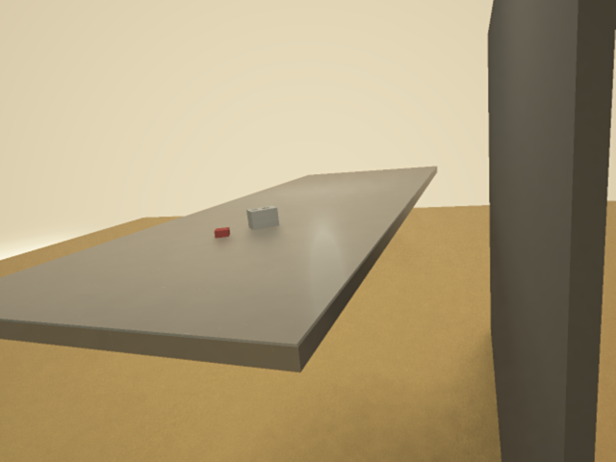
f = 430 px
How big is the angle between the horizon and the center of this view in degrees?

12°

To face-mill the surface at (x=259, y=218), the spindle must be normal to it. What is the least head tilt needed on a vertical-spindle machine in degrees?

90°

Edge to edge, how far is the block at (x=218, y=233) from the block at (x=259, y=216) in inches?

2.0in

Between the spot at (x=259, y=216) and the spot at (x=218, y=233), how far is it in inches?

4.0in

